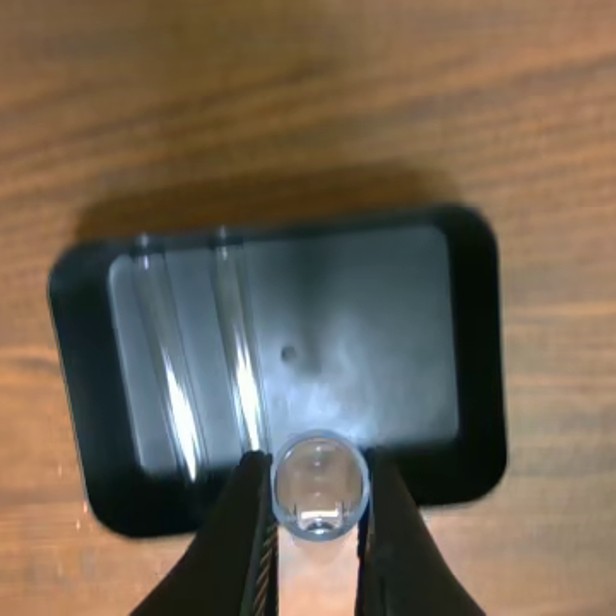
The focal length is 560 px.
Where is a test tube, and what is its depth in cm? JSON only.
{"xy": [320, 485], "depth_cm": 8.3}
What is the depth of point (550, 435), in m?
0.28
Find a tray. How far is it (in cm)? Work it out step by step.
Position in the image: (479, 343)
Edge pixels: (67, 394), (501, 349)
Apparent size = √((501 - 67)² + (394 - 349)²) = 436 px
True size ≈ 18.4 cm
Distance = focal length · true size / apparent size = 560 · 18.4 / 436 = 23.6 cm
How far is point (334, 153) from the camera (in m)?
0.26
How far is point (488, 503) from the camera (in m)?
0.29
